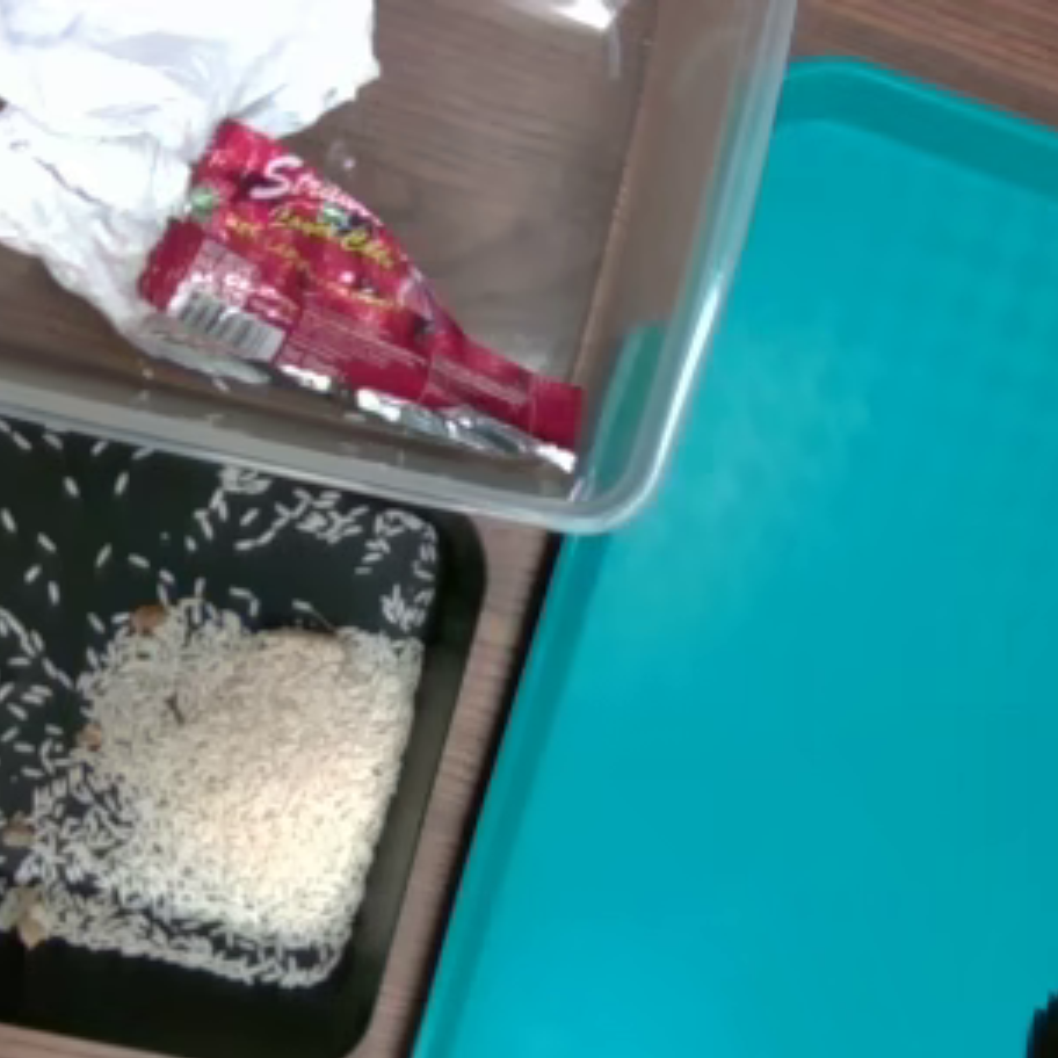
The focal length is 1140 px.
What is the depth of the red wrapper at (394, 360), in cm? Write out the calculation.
True span ≈ 11.5 cm
Opposite edges: (188, 208), (518, 452)
Span in the image = √((518 - 188)² + (452 - 208)²) = 410 px
Depth = focal length × true span / span in the image = 1140 × 11.5 / 410 = 32.0 cm
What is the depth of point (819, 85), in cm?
34.4
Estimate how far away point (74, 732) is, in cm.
36.0
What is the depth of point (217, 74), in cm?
31.1
